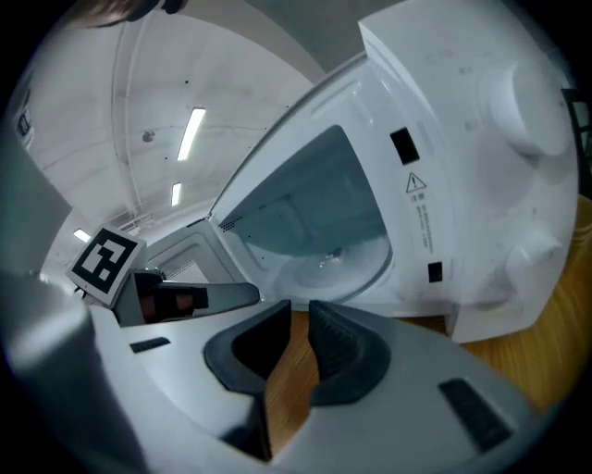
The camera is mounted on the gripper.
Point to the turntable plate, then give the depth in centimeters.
(344,266), 24.5 centimetres

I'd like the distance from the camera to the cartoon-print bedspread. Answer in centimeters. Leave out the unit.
not in frame

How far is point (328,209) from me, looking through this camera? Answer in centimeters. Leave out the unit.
38.4

